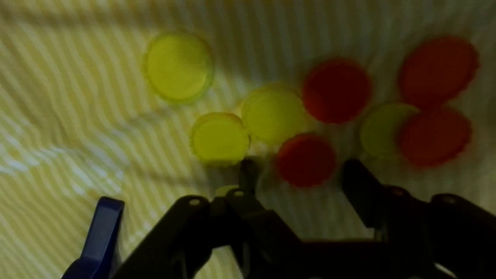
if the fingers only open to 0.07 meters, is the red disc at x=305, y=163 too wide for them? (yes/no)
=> no
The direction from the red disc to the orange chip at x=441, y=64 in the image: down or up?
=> up
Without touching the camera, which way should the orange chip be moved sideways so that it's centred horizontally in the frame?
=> left
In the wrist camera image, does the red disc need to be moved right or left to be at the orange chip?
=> right
